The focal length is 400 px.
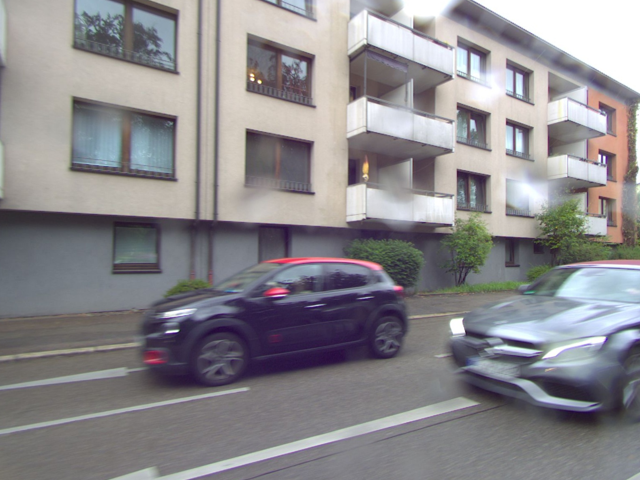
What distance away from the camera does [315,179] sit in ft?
42.9

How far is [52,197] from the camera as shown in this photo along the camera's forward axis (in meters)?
9.28

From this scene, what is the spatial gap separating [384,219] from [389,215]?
114 cm

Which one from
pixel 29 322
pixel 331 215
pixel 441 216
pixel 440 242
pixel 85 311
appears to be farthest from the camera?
pixel 440 242

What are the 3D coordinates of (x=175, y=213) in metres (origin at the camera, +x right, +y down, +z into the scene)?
(-3.83, -0.68, 10.74)

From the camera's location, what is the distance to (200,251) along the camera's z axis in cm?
1142

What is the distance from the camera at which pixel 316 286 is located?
19.9 ft

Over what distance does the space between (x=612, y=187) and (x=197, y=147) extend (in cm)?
2592

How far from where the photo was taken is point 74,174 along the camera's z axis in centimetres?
949

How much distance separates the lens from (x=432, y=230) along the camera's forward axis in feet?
54.2

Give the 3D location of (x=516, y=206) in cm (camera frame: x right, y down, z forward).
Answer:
(1072, -178, 2150)

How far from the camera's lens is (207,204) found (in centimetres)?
1119

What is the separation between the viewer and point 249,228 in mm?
12239

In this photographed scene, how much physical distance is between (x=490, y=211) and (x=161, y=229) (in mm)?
14134

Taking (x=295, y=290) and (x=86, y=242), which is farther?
(x=86, y=242)

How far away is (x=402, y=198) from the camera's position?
45.5 feet

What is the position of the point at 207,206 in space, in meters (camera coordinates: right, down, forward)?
(-3.11, -0.88, 11.17)

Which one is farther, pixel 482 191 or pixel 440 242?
pixel 482 191

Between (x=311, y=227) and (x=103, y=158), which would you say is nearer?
(x=103, y=158)

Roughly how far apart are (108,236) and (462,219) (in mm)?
13215

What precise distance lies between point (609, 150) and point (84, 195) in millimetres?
28545

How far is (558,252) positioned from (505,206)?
4.42 metres

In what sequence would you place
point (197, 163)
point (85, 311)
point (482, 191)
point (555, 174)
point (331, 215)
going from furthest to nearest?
point (555, 174) → point (482, 191) → point (331, 215) → point (197, 163) → point (85, 311)
